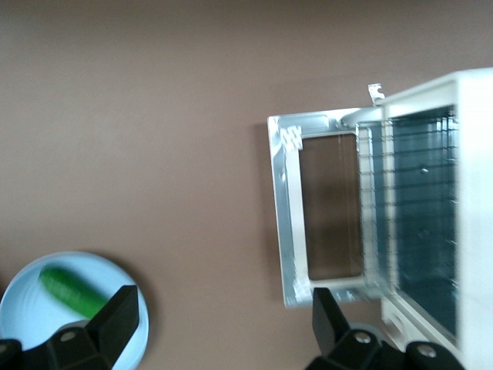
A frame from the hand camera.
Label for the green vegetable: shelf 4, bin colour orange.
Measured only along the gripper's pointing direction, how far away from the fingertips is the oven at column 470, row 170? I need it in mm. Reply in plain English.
123 millimeters ahead.
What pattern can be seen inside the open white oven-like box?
There are thin parallel lines, like the bars of a wire rack.
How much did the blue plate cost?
Can't tell from the photo.
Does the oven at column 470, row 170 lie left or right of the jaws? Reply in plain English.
Right, no doubt.
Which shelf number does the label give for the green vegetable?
Shelf 4
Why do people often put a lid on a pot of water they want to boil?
A lid keeps the heat in, so the water boils sooner.
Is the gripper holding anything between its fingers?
No, there is nothing between the gripper's fingers.
